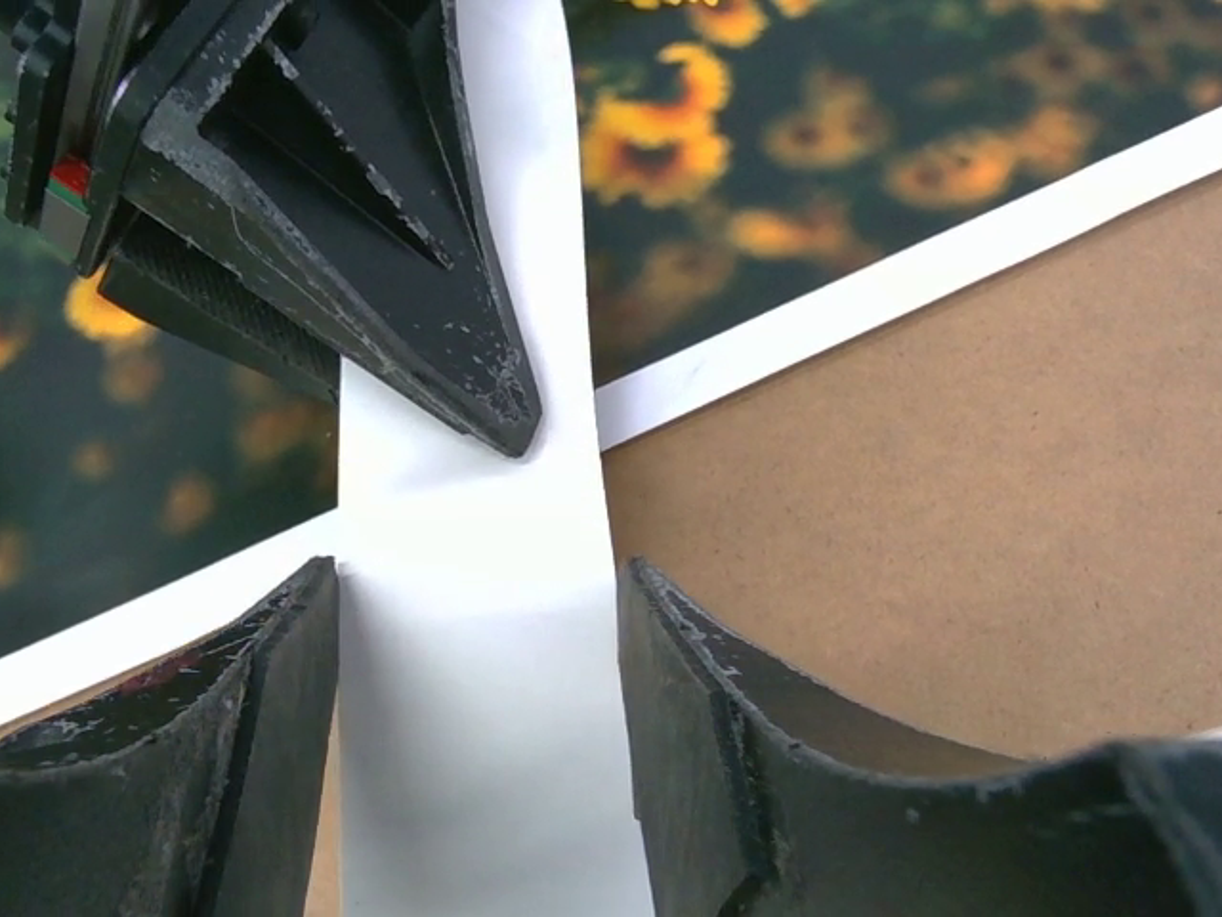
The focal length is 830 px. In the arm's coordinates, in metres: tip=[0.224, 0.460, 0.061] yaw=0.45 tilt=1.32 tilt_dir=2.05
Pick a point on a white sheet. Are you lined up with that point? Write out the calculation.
White sheet: at (489, 830)
Going straight down, the gripper lands at: (484, 582)
Offset right in the picture ≈ 0.001 m
Offset up in the picture ≈ -0.042 m
Picture right, in the arm's axes = (cos(yaw), sin(yaw)) = (cos(0.45), sin(0.45)) = (0.900, 0.435)
Picture up, in the arm's axes = (-sin(yaw), cos(yaw)) = (-0.435, 0.900)
Move = offset right * picture right + offset up * picture up = 0.001 * (0.900, 0.435) + (-0.042) * (-0.435, 0.900) = (0.019, -0.037) m
Target = tip + move = (0.224, 0.460) + (0.019, -0.037) = (0.243, 0.423) m
Distance to move = sqrt(0.019^2 + (-0.037)^2) = 0.042 m
Lined up (within 0.02 m)? 0.042 >= 0.02, so no
